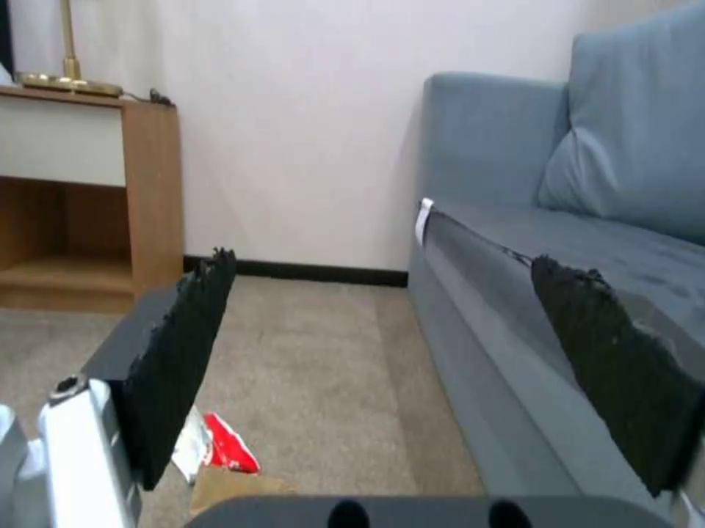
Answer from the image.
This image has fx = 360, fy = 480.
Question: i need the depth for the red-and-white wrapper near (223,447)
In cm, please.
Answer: ~58.7 cm

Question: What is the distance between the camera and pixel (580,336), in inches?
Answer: ~3.9 in

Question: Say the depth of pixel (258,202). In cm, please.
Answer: ~127.4 cm

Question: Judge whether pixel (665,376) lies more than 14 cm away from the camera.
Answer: no

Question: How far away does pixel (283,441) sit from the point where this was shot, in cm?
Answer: ~66.2 cm

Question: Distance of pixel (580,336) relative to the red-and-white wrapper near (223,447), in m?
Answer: ~0.599 m

